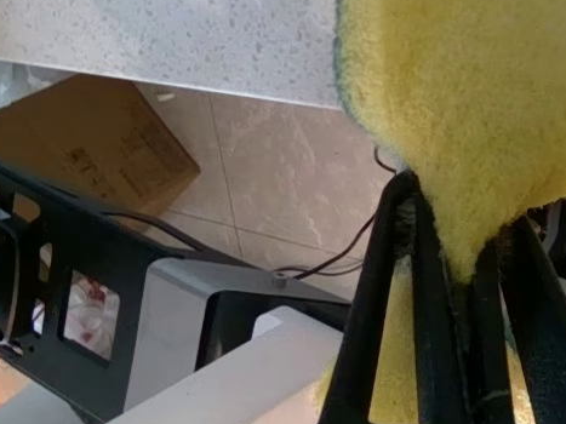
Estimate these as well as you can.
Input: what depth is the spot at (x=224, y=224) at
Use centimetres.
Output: 182.7 cm
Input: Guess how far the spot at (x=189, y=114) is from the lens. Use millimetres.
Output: 1748 mm
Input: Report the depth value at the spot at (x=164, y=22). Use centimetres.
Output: 40.1 cm
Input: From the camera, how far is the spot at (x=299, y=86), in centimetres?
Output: 36.6 cm
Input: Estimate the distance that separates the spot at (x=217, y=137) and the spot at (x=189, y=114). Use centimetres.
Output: 8.4 cm
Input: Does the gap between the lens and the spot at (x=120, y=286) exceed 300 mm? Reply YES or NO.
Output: YES
